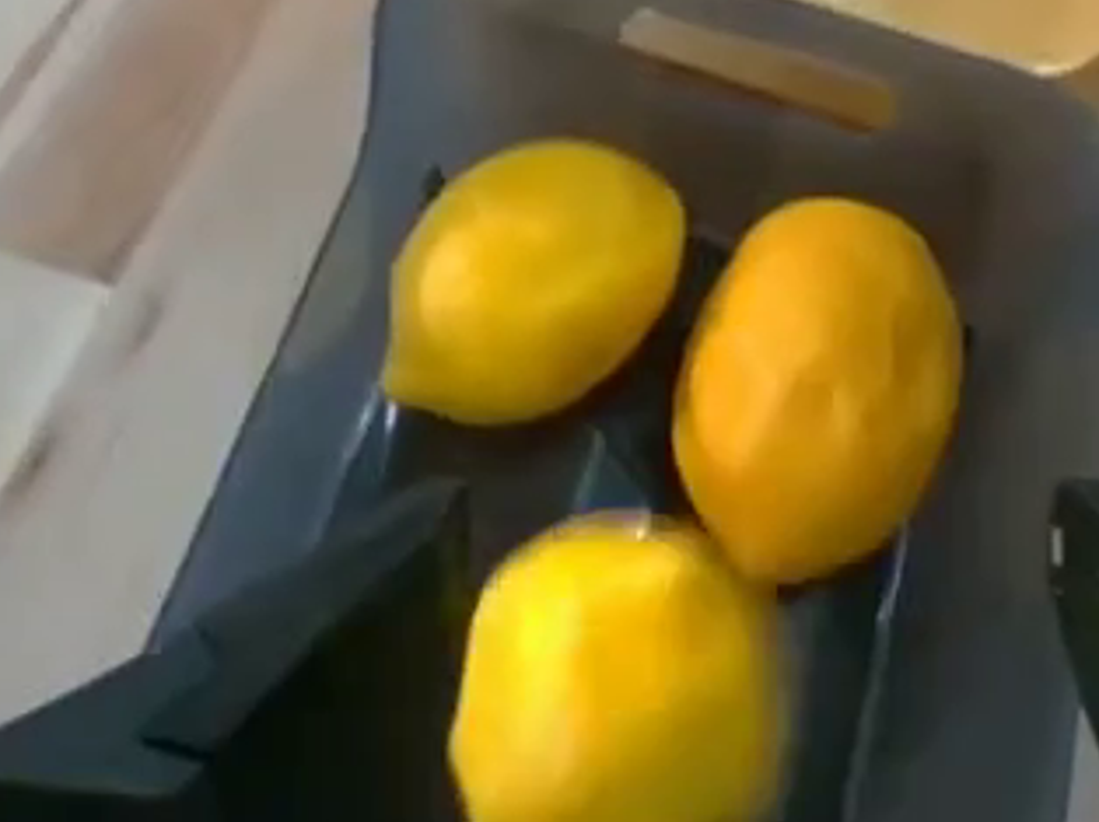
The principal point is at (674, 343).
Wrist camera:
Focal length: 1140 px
**Question:** What would the coordinates of the yellow lemon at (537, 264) be in the camera's reference frame (x right, y down, z forward), in meters?
**Answer:** (-0.026, -0.015, 0.218)

